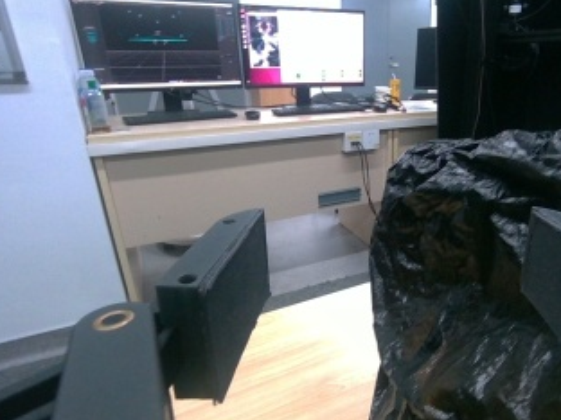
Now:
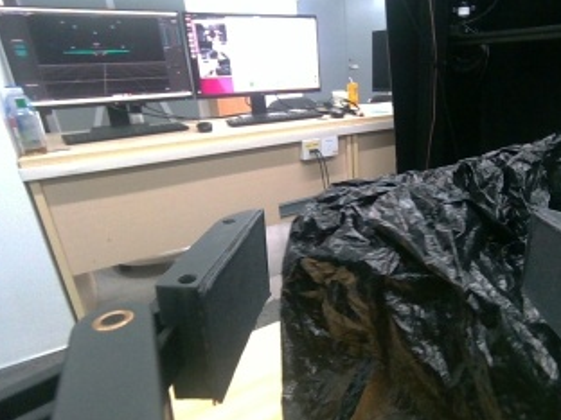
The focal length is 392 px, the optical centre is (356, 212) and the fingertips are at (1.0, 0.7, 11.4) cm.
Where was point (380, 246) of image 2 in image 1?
[486, 178]
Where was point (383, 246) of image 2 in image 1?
[489, 178]
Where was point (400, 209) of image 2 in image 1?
[504, 148]
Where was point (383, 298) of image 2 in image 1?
[490, 221]
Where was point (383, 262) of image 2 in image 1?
[492, 190]
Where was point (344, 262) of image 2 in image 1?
[453, 192]
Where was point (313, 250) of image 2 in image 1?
[415, 188]
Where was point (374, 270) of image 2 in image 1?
[483, 196]
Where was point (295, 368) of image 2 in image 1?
[385, 299]
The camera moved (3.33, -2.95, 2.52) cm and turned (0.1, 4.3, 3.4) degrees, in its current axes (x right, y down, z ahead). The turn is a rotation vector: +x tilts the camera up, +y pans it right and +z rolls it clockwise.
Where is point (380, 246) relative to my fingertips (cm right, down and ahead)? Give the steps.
Same point in image 1: (486, 178)
Lens distortion: small
Corrected for the turn = (486, 178) rotated by (-0.1, -4.3, -3.4) degrees = (452, 173)
Parallax in y = 173 - 246 = -73 px
Pixels from centre = 173 - 212 = -39 px
Depth = (focal length × move down - pixels from centre × move ahead) / parallax = (392 × (-2.95) - (-39) × 2.52) / (-73) = (-1156.4 - (-98.28)) / (-73) = -1058.12 / (-73) = 14.5 cm
Right of the camera = (x - centre x) × depth / focal length = (380 - 356) × 14.5 / 392 = 0.9 cm
Down from the camera = (y - centre y) × depth / focal length = (246 - 212) × 14.5 / 392 = 1.3 cm
From the fingertips = (right, down, depth) - fingertips = (0.9, 1.3, 14.5) - (1.0, 0.7, 11.4) = (-0.1, 0.6, 3.1) cm
Is that point where the fingertips would close? no
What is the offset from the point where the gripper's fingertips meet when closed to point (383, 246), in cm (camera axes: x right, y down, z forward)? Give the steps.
Same point in image 1: (489, 178)
Lens distortion: small
Corrected for the turn = (489, 178) rotated by (-0.1, -4.3, -3.4) degrees = (455, 173)
Parallax in y = 173 - 246 = -73 px
Pixels from centre = 173 - 212 = -39 px
Depth = (focal length × move down - pixels from centre × move ahead) / parallax = (392 × (-2.95) - (-39) × 2.52) / (-73) = (-1156.4 - (-98.28)) / (-73) = -1058.12 / (-73) = 14.5 cm
Right of the camera = (x - centre x) × depth / focal length = (383 - 356) × 14.5 / 392 = 1.0 cm
Down from the camera = (y - centre y) × depth / focal length = (246 - 212) × 14.5 / 392 = 1.3 cm
From the fingertips = (right, down, depth) - fingertips = (1.0, 1.3, 14.5) - (1.0, 0.7, 11.4) = (0.0, 0.6, 3.1) cm
Is that point where the fingertips would close? no
